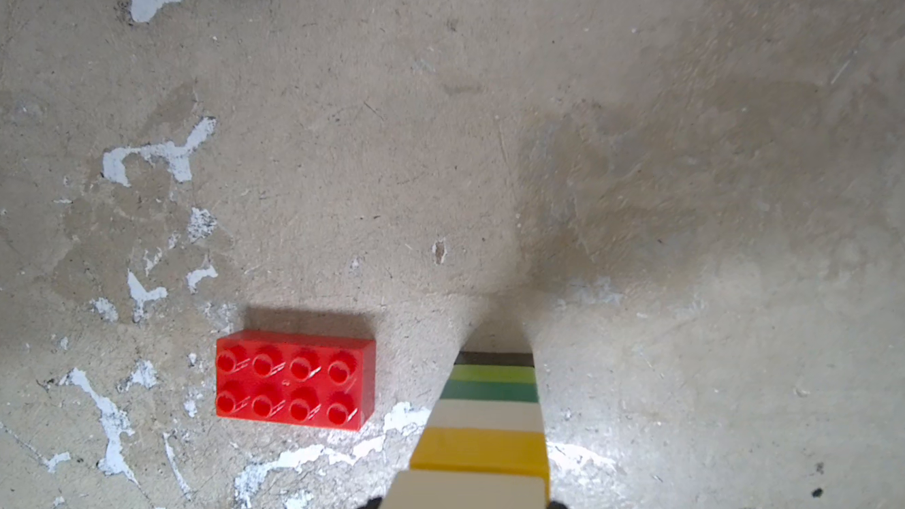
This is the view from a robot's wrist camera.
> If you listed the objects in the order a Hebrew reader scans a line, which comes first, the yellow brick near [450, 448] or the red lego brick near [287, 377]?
the yellow brick
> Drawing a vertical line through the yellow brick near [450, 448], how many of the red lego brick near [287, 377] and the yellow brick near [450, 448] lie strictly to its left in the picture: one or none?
one
